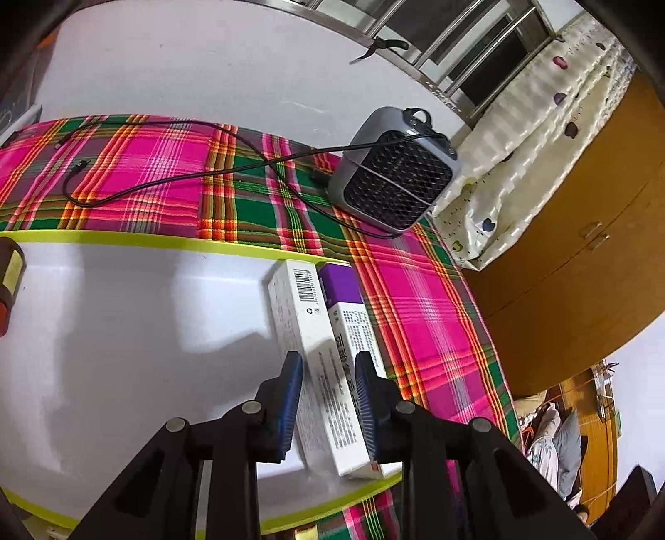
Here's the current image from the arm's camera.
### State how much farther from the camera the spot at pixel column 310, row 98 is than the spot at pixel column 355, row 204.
From the camera, the spot at pixel column 310, row 98 is more distant than the spot at pixel column 355, row 204 by 15.2 cm.

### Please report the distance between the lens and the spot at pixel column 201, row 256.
In camera coordinates, the spot at pixel column 201, row 256 has a depth of 13.9 cm.

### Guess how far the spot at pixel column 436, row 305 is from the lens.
The z-distance from the camera to the spot at pixel column 436, row 305 is 27.9 cm.

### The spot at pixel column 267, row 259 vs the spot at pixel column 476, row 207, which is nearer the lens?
Between the spot at pixel column 267, row 259 and the spot at pixel column 476, row 207, the one that comes first in depth is the spot at pixel column 267, row 259.

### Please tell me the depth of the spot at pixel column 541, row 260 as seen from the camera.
The camera sees the spot at pixel column 541, row 260 at a depth of 71.0 cm.

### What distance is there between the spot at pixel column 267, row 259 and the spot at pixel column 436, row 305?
The spot at pixel column 267, row 259 and the spot at pixel column 436, row 305 sit about 20.6 cm from each other.

